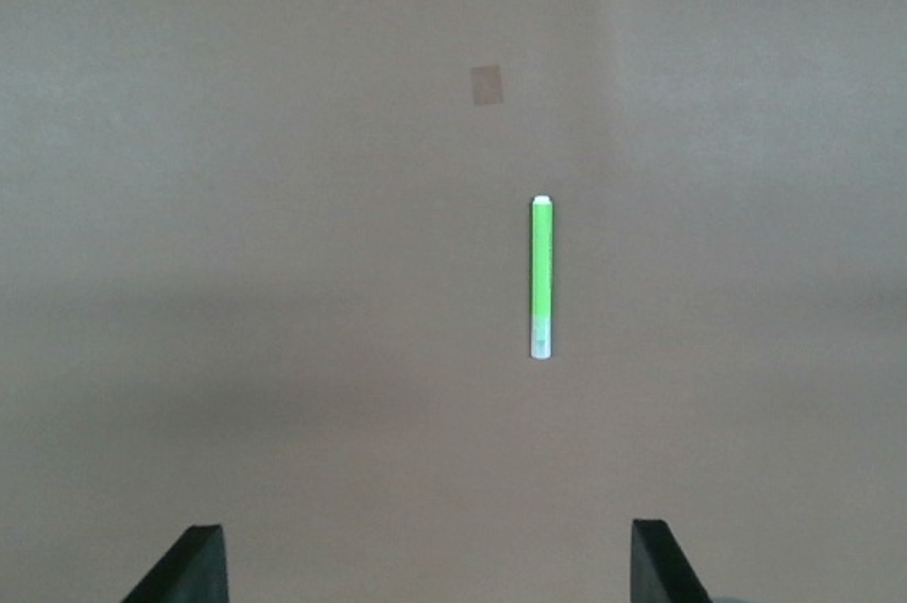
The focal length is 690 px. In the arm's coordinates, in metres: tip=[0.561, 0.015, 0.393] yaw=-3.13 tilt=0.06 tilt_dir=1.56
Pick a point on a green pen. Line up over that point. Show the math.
Green pen: pixel (542, 205)
Going straight down, the gripper lands at: (463, 281)
Error right in the image ≈ 0.065 m
Error up in the image ≈ 0.061 m
Image right, in the arm's axes = (cos(yaw), sin(yaw)) = (cos(-3.13), sin(-3.13)) = (-1.000, -0.012)
Image up, in the arm's axes = (-sin(yaw), cos(yaw)) = (0.012, -1.000)
Move = error right * image right + error up * image up = 0.065 * (-1.000, -0.012) + 0.061 * (0.012, -1.000) = (-0.064, -0.062) m
Target = tip + move = (0.561, 0.015) + (-0.064, -0.062) = (0.497, -0.047) m
Length of the move = sqrt((-0.064)^2 + (-0.062)^2) = 0.089 m
Lined up before the move (within 0.02 m)? 0.089 >= 0.02, so no
